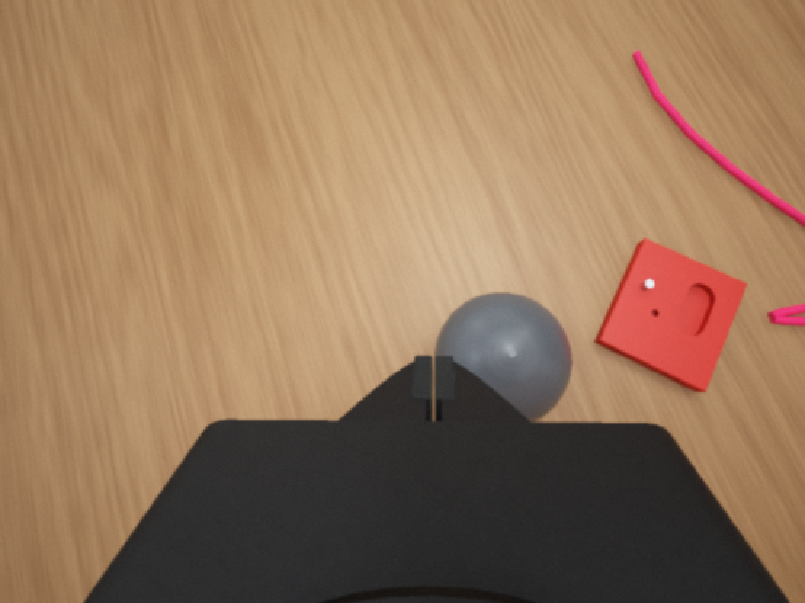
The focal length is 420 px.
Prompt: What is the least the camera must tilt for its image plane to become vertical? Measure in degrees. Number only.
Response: 77

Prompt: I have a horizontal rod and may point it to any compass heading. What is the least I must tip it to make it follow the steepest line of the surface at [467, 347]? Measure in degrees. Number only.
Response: 35

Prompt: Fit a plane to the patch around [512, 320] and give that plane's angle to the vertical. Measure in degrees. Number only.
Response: 64

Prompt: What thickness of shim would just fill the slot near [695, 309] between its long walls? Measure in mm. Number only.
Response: 16

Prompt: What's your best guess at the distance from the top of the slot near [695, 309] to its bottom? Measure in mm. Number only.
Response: 6

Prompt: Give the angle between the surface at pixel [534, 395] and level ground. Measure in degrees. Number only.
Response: 38

